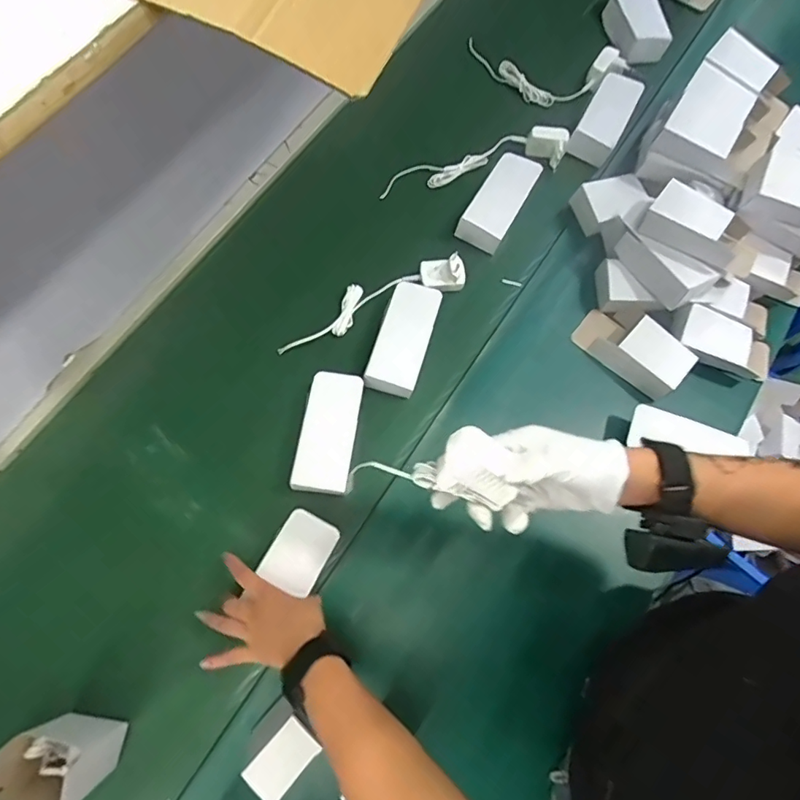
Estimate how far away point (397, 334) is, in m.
0.651
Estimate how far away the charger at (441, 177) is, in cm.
76.2
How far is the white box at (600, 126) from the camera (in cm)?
79.2
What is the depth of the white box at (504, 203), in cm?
73.8
